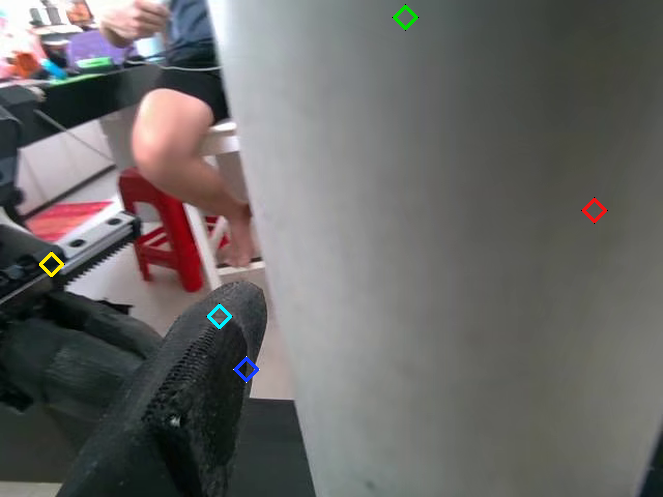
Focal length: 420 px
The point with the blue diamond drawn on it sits 7.8 cm from the camera.
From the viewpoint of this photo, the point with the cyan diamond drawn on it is 7.5 cm away.
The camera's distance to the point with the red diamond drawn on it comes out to 4.7 cm.
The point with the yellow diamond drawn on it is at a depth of 15.8 cm.
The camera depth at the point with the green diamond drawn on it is 4.1 cm.
